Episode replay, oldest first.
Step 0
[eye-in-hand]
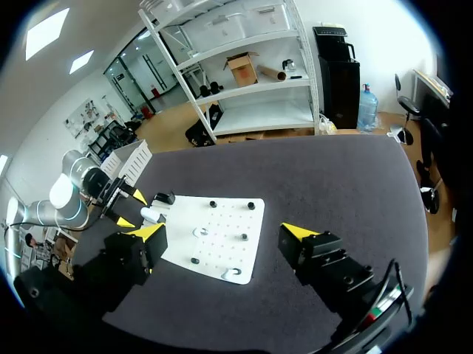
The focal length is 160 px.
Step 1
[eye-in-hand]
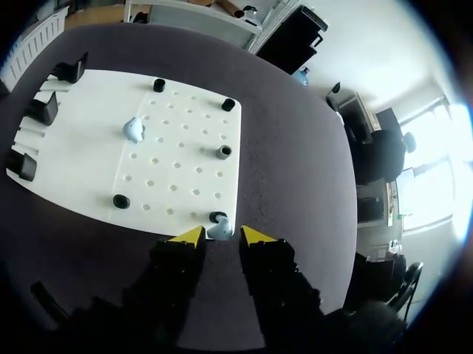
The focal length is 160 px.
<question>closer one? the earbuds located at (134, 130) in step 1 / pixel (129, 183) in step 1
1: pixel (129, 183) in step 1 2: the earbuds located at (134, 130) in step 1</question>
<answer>2</answer>
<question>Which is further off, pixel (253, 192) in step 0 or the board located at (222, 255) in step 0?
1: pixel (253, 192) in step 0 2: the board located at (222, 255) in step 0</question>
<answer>1</answer>
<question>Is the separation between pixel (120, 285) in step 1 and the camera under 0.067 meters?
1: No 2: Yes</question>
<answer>1</answer>
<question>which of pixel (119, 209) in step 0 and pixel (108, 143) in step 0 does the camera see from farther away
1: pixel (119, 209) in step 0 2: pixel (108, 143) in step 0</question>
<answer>2</answer>
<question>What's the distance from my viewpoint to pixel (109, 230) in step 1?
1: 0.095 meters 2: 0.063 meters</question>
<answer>1</answer>
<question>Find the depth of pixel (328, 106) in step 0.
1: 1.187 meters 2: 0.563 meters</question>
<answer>1</answer>
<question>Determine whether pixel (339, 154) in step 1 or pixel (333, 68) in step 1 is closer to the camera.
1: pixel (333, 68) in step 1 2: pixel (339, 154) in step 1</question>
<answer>2</answer>
